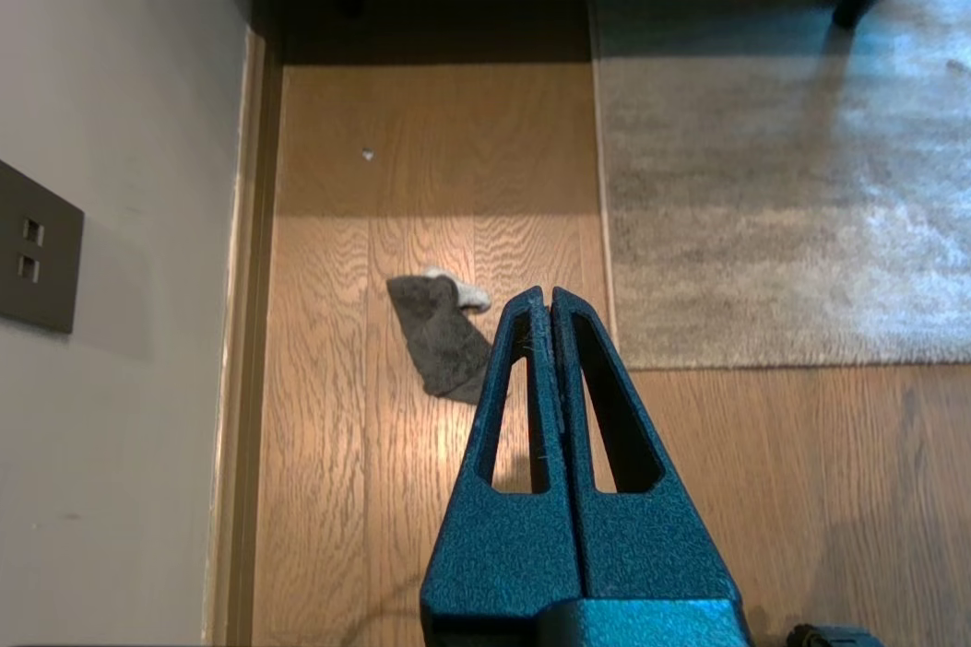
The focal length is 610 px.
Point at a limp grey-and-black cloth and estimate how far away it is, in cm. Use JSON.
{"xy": [447, 347], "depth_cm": 63.6}
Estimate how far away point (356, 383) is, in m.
0.689
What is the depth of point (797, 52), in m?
0.770
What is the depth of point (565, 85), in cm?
76.4
